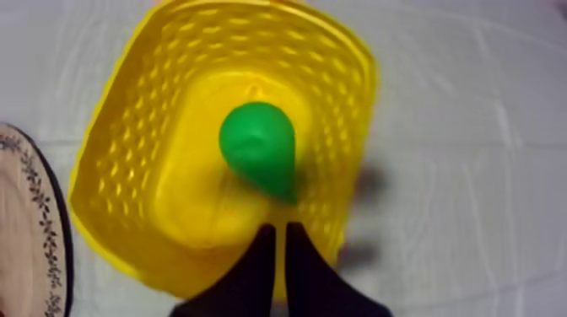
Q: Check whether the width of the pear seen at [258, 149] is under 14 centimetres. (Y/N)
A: Y
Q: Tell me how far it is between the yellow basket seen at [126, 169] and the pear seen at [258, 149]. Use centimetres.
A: 11.0 centimetres
